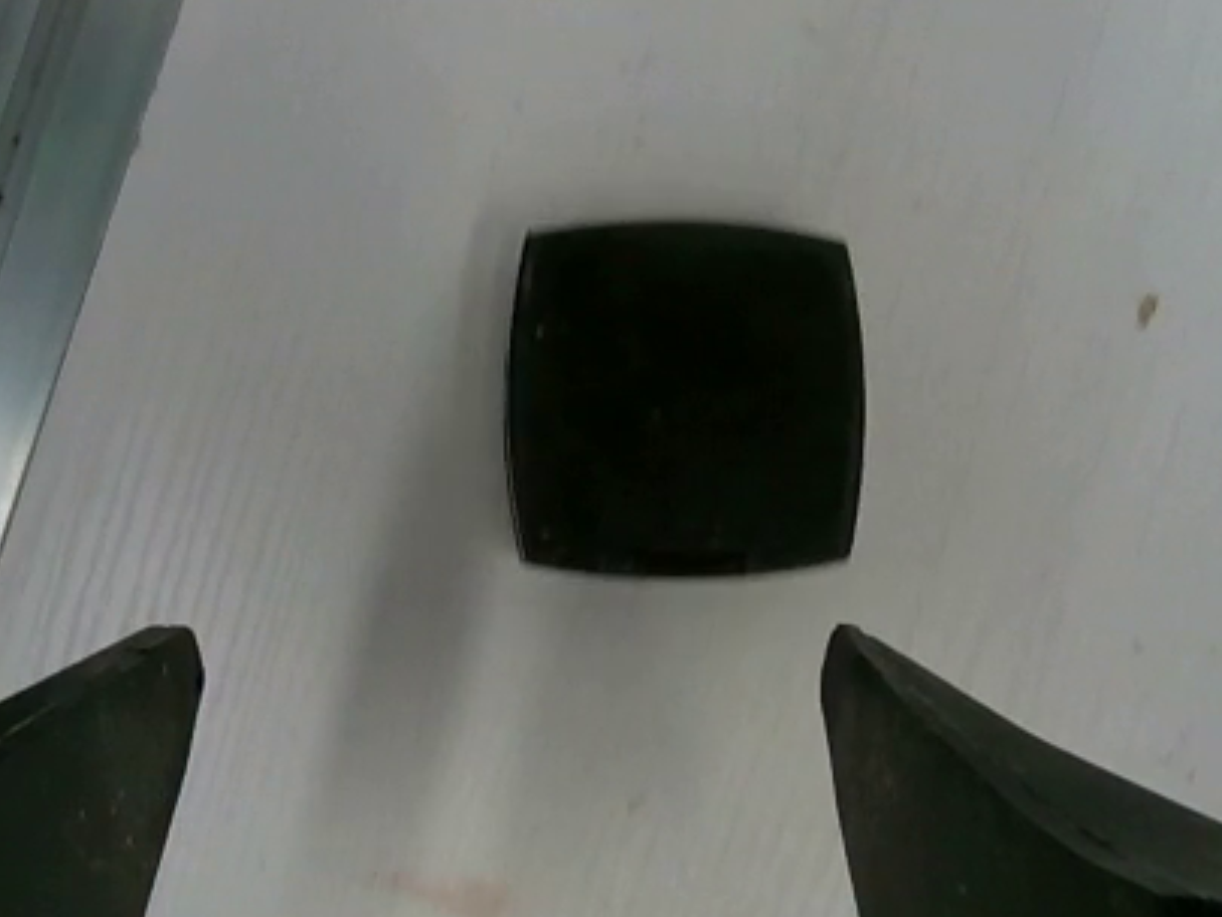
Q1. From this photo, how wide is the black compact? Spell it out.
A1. seven centimetres

